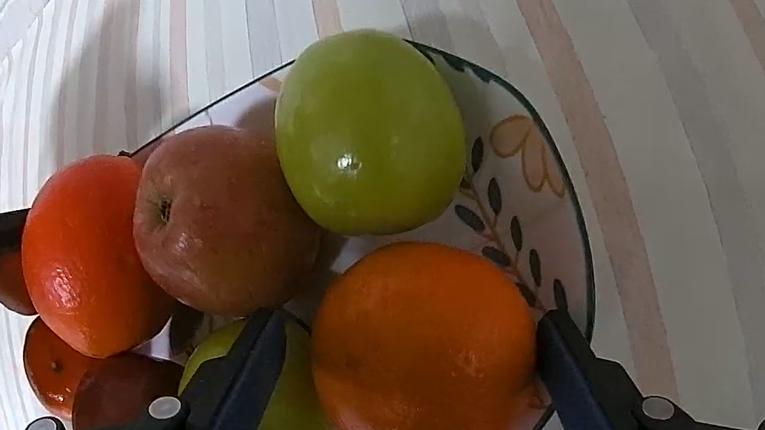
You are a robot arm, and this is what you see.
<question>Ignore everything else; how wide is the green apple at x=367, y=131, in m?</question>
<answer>Looks like 0.051 meters.</answer>
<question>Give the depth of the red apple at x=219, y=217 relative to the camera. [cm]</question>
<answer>Approximately 11.8 centimeters.</answer>
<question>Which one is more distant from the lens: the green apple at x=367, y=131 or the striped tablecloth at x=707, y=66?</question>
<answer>Farther: the striped tablecloth</answer>
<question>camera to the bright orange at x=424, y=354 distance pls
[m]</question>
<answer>Depth: 0.097 meters.</answer>
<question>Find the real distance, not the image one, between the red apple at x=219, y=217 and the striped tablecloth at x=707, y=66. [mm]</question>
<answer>Best guess: 167 millimeters.</answer>
